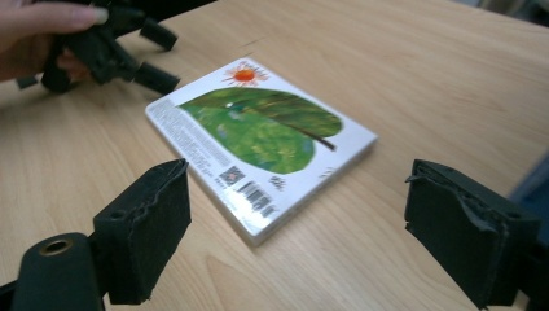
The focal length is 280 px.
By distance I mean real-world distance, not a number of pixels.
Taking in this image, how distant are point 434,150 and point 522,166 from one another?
0.209 ft

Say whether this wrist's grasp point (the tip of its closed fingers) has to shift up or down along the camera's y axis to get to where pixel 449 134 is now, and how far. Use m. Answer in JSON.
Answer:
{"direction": "up", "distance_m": 0.025}

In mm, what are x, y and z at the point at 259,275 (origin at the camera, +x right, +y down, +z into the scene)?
(-9, 76, 178)

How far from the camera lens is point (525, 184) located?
0.645 ft

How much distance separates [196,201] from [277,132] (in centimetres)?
8.6

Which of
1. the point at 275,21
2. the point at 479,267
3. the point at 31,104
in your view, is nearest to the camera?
the point at 479,267

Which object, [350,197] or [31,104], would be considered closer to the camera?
[350,197]

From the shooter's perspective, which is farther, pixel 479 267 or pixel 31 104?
pixel 31 104

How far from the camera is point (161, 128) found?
0.253m

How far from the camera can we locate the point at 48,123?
283 millimetres

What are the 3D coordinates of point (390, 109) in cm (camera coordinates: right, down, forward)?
(11.2, -4.4, 26.8)

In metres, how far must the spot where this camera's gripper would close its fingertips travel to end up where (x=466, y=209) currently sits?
0.059

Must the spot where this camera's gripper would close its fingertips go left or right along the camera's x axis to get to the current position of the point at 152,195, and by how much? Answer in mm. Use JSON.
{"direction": "left", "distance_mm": 40}

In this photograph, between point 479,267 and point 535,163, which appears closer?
point 479,267

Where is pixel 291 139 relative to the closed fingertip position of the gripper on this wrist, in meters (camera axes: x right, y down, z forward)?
(0.006, -0.020, 0.119)

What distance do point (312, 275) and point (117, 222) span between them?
0.471ft

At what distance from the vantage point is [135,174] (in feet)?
0.769

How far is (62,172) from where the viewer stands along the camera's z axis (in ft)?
0.789

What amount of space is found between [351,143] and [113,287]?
0.193m

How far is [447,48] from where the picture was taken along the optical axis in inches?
12.95

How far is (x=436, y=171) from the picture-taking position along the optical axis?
7.8 centimetres

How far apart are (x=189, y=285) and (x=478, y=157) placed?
238mm

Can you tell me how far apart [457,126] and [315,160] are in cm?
14.0

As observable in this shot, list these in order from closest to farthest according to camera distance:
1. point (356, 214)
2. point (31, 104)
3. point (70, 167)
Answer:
point (356, 214) < point (70, 167) < point (31, 104)

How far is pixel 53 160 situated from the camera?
251mm

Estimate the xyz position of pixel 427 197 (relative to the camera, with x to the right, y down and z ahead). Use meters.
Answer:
(0.045, 0.012, 0.082)

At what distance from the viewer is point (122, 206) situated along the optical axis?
0.066 meters
